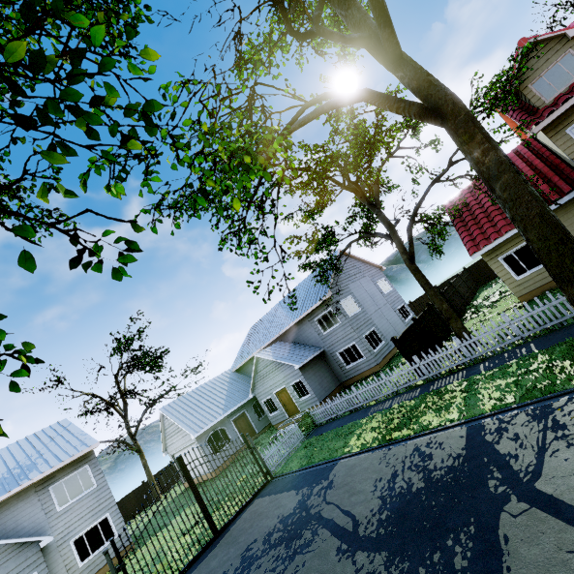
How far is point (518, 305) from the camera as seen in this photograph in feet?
51.1

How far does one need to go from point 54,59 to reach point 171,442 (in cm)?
2992

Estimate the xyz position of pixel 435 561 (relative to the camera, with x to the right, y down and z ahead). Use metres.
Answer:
(2.58, 4.80, 5.58)

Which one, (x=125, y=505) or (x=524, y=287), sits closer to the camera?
(x=524, y=287)

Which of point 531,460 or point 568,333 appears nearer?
point 531,460

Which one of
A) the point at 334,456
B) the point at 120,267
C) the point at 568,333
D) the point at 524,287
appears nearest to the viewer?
the point at 120,267

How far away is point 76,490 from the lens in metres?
18.3

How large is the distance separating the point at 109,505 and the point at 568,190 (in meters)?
28.8

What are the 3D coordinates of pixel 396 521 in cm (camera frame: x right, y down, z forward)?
(245, 525, 713)

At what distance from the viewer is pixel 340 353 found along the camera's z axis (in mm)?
23654

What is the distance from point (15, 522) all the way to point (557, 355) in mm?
25110

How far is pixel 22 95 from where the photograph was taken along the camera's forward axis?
165cm

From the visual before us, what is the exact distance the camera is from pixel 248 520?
1256 cm

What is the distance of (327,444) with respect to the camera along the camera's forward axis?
14.4 meters

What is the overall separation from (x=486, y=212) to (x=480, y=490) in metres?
14.4

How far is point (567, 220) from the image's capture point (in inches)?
542

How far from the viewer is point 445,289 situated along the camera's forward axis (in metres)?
22.6

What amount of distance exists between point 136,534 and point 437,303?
24904 millimetres

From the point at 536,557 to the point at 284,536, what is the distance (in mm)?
7225

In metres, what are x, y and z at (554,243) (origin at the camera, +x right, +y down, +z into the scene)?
(6.72, -1.10, 7.80)

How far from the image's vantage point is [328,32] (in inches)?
339

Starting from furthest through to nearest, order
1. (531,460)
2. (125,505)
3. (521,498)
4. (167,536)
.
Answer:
(125,505)
(167,536)
(531,460)
(521,498)

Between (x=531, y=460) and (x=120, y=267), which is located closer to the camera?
(x=120, y=267)
